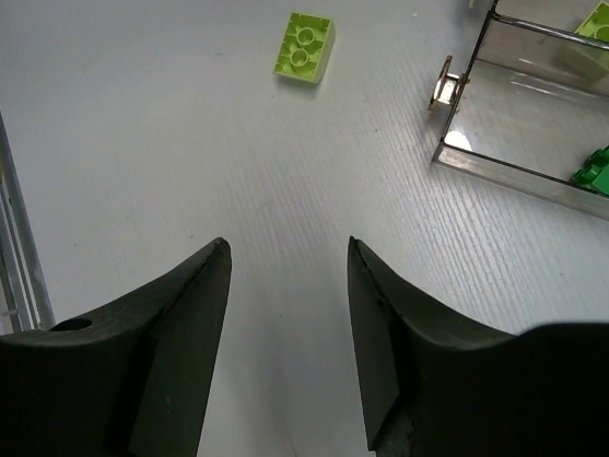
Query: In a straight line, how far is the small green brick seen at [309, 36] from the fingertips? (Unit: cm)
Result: 21.3
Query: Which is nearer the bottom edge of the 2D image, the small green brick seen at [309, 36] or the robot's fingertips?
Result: the robot's fingertips
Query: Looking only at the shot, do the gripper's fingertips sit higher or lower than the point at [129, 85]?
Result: lower
